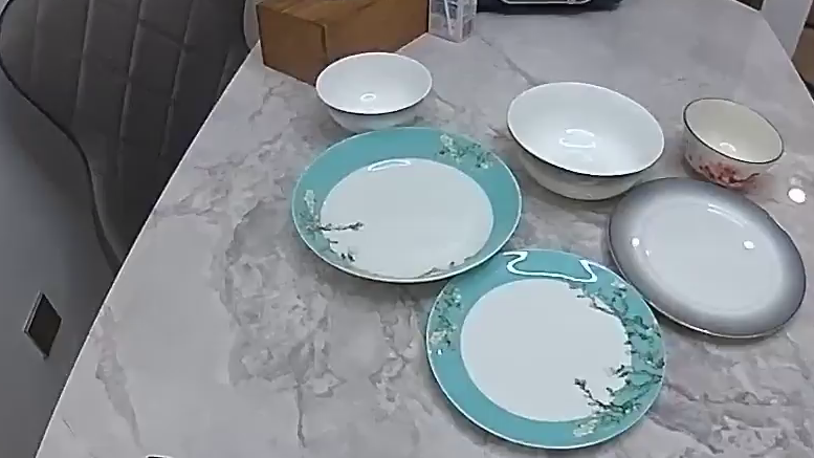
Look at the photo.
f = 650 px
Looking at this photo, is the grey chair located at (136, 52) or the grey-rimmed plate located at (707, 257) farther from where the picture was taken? grey chair
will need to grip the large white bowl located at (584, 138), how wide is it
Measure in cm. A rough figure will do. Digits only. 16
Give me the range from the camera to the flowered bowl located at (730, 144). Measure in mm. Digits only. 694
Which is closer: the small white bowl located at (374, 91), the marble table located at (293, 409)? marble table
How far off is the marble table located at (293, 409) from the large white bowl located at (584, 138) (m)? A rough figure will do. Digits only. 0.43
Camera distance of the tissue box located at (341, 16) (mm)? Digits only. 720
